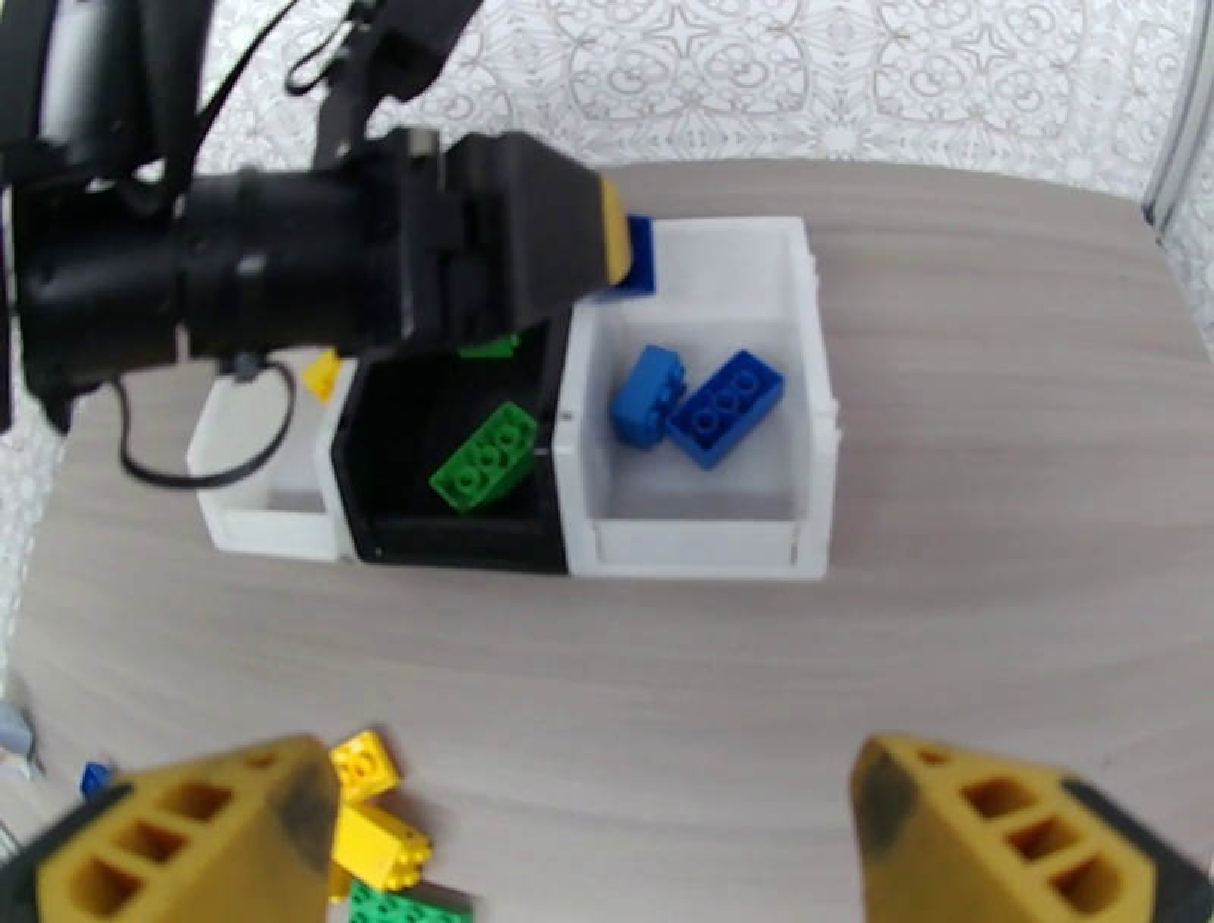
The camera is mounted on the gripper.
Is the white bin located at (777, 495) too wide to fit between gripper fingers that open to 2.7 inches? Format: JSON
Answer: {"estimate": true}
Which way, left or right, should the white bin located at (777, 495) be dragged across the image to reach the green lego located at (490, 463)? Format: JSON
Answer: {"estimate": "left"}
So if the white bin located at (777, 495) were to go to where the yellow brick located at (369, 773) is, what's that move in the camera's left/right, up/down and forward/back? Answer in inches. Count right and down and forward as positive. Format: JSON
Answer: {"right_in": -8.4, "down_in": 5.7, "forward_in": -1.5}
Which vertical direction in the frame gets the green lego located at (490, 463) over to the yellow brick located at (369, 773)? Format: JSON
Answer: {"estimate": "down"}
